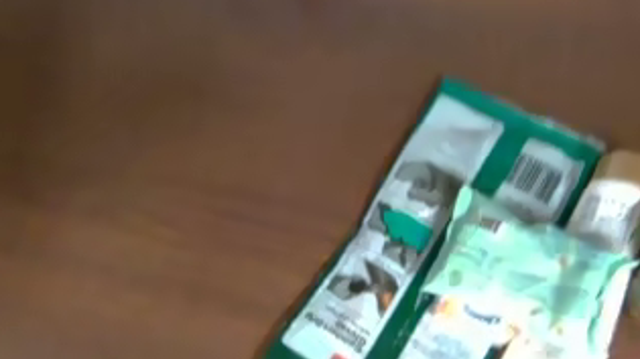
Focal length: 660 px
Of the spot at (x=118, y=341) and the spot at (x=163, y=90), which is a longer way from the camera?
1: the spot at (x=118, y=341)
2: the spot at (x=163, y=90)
2: the spot at (x=163, y=90)
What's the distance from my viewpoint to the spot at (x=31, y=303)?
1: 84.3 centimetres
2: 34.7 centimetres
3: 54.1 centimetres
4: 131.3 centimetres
3: 54.1 centimetres
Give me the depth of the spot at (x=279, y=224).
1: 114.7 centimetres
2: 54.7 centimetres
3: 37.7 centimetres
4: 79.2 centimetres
2: 54.7 centimetres
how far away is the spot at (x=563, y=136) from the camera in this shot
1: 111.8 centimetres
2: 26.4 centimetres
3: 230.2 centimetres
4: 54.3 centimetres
4: 54.3 centimetres
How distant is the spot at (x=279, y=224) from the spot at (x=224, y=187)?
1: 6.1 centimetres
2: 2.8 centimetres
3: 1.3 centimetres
1: 6.1 centimetres
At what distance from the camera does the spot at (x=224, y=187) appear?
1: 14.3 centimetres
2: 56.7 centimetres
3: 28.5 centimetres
2: 56.7 centimetres
